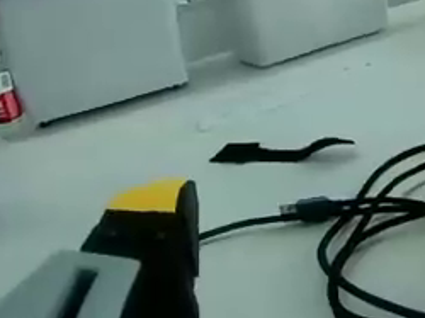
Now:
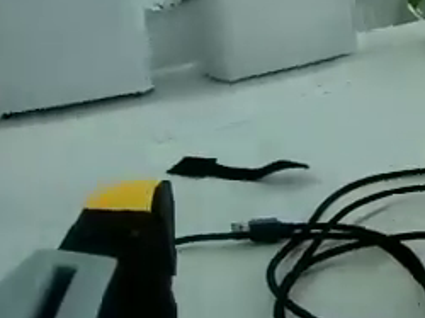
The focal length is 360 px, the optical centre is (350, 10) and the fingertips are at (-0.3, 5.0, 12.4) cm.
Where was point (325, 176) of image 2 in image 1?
[371, 149]
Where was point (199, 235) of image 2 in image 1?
[247, 220]
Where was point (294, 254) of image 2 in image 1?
[345, 230]
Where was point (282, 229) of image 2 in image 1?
[331, 207]
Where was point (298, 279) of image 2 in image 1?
[350, 256]
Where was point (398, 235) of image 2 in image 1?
out of view
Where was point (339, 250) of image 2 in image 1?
[389, 224]
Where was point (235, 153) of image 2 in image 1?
[277, 136]
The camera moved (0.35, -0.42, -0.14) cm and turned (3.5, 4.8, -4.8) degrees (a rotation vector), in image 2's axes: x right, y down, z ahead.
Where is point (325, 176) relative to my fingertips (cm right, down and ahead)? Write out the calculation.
In image 1: (371, 149)
Lens distortion: too large to triangulate
Depth: about 26.9 cm
Right of the camera: about -2.0 cm
Down from the camera: about 13.4 cm
From the fingertips = (right, down, depth) - fingertips = (-2.0, 13.4, 26.9) - (-0.3, 5.0, 12.4) = (-1.7, 8.4, 14.5) cm
Would closing now pinch that exact spot? no
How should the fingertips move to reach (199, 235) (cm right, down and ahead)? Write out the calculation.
In image 1: (247, 220)
Lens distortion: too large to triangulate
Depth: about 17.6 cm
Right of the camera: about -9.3 cm
Down from the camera: about 13.9 cm
From the fingertips = (right, down, depth) - fingertips = (-9.3, 13.9, 17.6) - (-0.3, 5.0, 12.4) = (-9.0, 8.9, 5.2) cm
Would closing now pinch that exact spot? no
